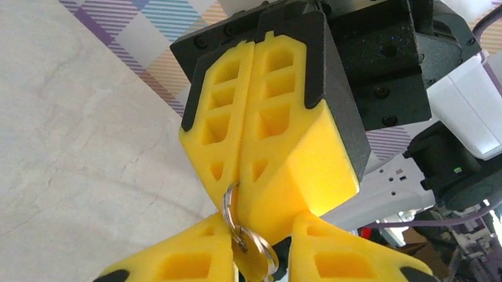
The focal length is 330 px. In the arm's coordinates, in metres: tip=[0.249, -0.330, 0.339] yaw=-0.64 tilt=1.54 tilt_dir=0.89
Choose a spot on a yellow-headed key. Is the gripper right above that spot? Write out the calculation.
Yellow-headed key: at (252, 261)
Going straight down, the gripper lands at: (262, 233)
Offset right in the image ≈ -0.004 m
Offset up in the image ≈ -0.010 m
Image right, in the arm's axes = (cos(yaw), sin(yaw)) = (cos(-0.64), sin(-0.64)) = (0.802, -0.597)
Image up, in the arm's axes = (-sin(yaw), cos(yaw)) = (0.597, 0.802)
Move = offset right × image right + offset up × image up = -0.004 × (0.802, -0.597) + (-0.010) × (0.597, 0.802) = (-0.009, -0.006) m
Target = tip + move = (0.249, -0.330) + (-0.009, -0.006) = (0.240, -0.336) m
Length of the move = √((-0.009)² + (-0.006)²) = 0.011 m
Lined up (within 0.02 m)? 0.011 < 0.02, so yes
